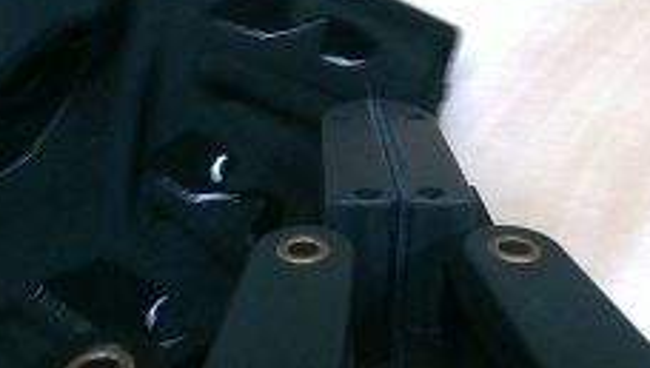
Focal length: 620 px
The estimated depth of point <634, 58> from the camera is 12.7 centimeters.
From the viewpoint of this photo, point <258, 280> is 7.0 centimeters away.
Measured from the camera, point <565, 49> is 12.8 centimeters away.
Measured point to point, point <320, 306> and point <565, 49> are 9.0 centimeters apart.
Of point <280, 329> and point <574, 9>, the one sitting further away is point <574, 9>.
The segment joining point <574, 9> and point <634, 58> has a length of 1.6 centimeters.
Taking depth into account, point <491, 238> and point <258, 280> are 2.9 centimeters apart.
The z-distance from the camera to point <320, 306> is 6.6 centimeters.
